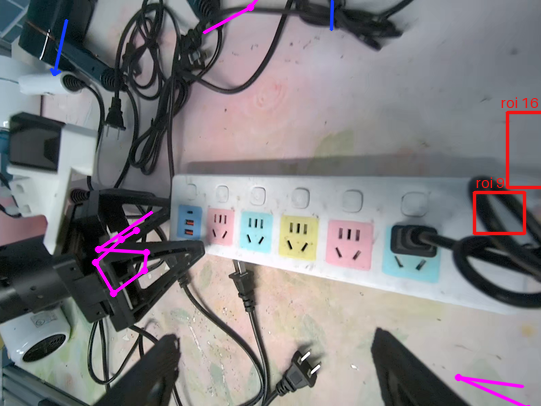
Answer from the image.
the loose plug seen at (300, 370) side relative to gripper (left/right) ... right
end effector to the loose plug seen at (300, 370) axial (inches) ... 2.6
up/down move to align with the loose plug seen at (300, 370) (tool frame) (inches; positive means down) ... 5.0
